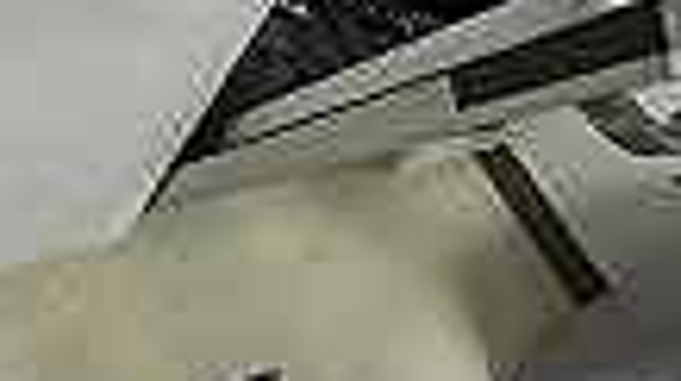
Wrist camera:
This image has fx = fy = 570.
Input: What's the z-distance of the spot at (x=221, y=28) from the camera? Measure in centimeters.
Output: 51.1 cm
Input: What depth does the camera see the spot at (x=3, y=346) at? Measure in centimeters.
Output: 77.3 cm
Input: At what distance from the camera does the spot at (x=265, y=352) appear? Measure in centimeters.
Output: 96.8 cm
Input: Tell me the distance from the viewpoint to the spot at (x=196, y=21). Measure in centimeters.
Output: 48.9 cm
